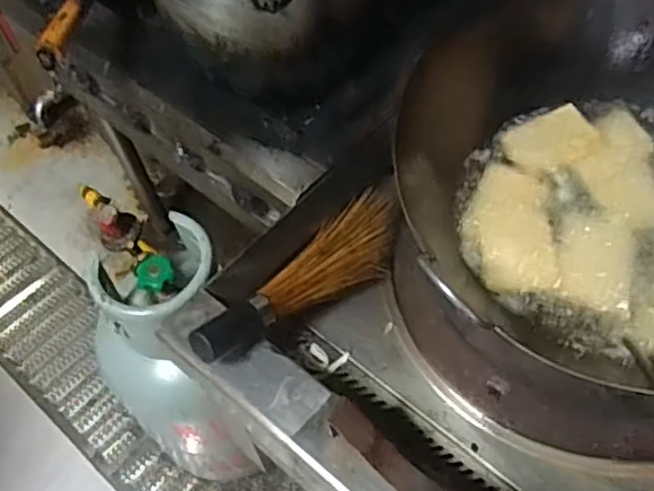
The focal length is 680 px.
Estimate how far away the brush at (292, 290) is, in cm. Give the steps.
Opposite edges: (196, 356), (394, 202)
Actual size across the line of sight ≈ 29.9 cm
Apparent size = √((394 - 196)² + (356 - 202)²) = 251 px
Distance from the camera = focal length × actual size / apparent size = 680 × 29.9 / 251 = 81.0 cm
